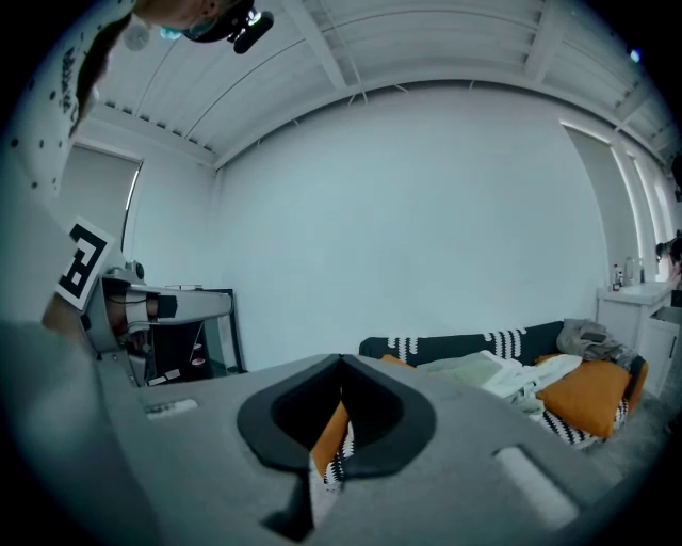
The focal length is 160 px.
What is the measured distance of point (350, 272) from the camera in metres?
1.042

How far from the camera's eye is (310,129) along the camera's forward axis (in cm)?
118.2

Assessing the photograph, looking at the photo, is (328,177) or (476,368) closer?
(476,368)

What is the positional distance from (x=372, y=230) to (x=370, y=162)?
51.9 centimetres

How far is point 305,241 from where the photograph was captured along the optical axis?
1161 mm

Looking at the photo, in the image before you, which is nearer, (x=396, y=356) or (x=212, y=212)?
(x=396, y=356)

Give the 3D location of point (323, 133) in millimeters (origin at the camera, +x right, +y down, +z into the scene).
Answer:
(-165, -1228, 1137)

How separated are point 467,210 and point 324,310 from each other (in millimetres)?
1131

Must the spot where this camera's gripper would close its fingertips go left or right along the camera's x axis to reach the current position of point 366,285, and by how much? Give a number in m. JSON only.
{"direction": "right", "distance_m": 0.156}

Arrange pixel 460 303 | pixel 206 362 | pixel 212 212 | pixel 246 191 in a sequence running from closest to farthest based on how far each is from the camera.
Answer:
pixel 460 303
pixel 206 362
pixel 246 191
pixel 212 212

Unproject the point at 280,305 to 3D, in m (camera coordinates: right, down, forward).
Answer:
(-0.493, 0.249, 1.228)

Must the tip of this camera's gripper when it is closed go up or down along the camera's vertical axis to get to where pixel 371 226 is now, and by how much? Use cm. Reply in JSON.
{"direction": "up", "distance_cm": 36.1}

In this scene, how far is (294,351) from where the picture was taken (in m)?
1.178

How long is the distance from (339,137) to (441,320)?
1.547m

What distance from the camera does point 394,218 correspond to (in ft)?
3.117

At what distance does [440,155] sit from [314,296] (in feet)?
4.331

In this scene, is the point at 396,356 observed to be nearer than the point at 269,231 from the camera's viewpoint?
Yes

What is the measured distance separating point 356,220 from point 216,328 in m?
1.731

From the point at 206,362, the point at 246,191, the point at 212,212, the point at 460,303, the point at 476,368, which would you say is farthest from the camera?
the point at 212,212

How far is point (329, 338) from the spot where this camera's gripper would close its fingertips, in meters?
1.054

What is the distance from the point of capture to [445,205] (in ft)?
2.760

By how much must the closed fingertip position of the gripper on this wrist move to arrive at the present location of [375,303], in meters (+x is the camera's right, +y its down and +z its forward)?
(0.214, 0.128, 0.876)

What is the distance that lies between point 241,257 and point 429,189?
5.458 ft

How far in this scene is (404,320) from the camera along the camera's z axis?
3.019 ft

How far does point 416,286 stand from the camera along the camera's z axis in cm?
90.3

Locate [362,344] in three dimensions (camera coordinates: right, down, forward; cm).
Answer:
(12.8, 44.1, 95.4)

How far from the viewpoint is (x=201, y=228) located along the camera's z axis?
59.54 inches
